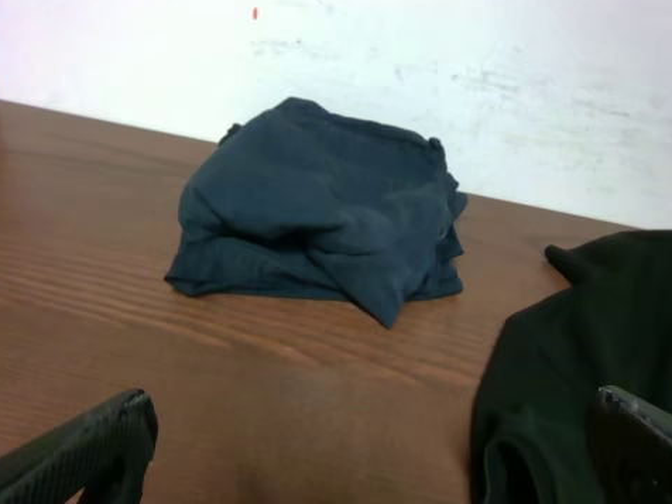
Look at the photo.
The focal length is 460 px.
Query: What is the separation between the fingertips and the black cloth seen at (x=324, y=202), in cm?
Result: 26.3 centimeters away.
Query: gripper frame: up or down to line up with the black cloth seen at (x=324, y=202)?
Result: Shift down.
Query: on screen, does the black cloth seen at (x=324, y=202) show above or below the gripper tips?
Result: The black cloth seen at (x=324, y=202) appears above the gripper tips in the shot.
